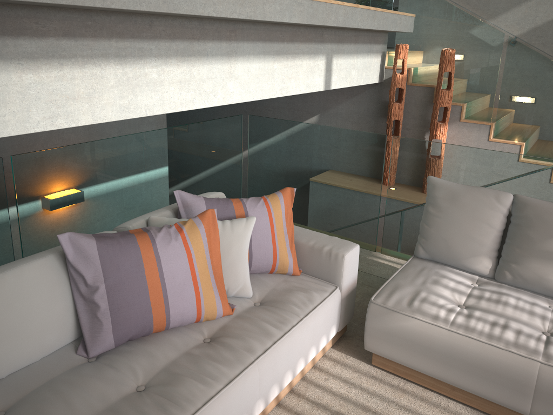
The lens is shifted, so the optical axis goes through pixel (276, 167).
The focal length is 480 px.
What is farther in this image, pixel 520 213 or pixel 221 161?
pixel 221 161

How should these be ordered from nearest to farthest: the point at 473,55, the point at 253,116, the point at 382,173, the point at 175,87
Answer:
1. the point at 175,87
2. the point at 382,173
3. the point at 253,116
4. the point at 473,55

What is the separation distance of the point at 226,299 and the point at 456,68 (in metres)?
4.16

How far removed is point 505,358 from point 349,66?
335 cm

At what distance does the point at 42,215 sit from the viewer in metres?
2.91

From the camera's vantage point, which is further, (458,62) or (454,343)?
(458,62)

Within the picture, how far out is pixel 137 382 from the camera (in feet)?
5.99

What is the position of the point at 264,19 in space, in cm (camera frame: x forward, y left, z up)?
(308, 8, 96)

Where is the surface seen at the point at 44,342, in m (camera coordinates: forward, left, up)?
(1.92, 0.93, -0.70)

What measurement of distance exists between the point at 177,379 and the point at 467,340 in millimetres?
1297

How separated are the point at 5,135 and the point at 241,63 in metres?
1.72

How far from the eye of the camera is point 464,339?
2184mm

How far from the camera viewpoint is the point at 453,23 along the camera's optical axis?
5.21 meters

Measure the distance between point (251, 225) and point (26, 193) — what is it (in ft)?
4.55

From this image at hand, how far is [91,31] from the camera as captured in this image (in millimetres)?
2402

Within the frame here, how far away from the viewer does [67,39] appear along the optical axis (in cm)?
231

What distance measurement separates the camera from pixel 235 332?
2116 mm

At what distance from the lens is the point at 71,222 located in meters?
3.08

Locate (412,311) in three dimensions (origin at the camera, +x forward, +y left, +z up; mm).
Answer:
(2340, -666, -706)

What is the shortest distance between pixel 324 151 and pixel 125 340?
242 centimetres

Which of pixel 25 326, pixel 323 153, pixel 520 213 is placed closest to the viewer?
pixel 25 326

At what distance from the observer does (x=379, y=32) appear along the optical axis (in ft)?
17.5

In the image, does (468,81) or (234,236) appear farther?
(468,81)
